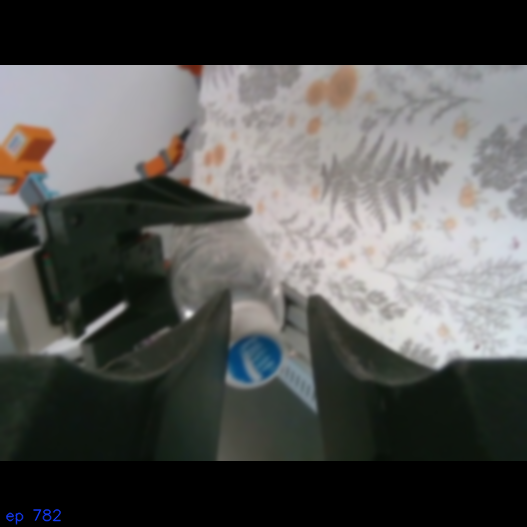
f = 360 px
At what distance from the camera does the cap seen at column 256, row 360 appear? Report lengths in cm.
About 15 cm

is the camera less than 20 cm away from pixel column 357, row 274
No

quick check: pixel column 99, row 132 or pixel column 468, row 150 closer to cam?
Pixel column 468, row 150

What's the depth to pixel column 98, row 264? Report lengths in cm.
About 23 cm

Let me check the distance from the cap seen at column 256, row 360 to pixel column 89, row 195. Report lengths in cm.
About 14 cm

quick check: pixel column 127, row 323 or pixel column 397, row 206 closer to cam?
Pixel column 127, row 323

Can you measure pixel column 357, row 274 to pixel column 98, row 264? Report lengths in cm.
About 27 cm

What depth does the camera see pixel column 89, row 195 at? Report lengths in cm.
About 20 cm

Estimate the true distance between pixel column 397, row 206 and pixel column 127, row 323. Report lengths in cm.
About 27 cm

